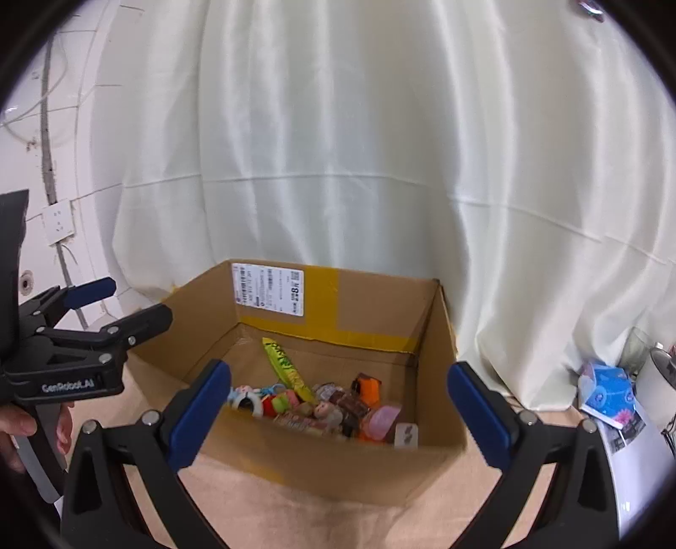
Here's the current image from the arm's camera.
I want to know how far point <330, 414> is from the camera.
=> About 29.8 cm from the camera.
Now determine: point <452, 372> or point <147, 274>, which is farther from the camera?
=> It's point <147, 274>.
checking depth order, point <363, 145> or point <523, 156> nearer the camera?
=> Point <523, 156>.
Which sits in front relative to the camera, point <348, 373> or point <329, 186>?
=> It looks like point <329, 186> is nearer.
dist point <147, 274> to point <348, 373>?
=> Somewhere around 42.5 cm.
distance from point <363, 145> to point <329, 186>?
=> They're about 7.5 cm apart.
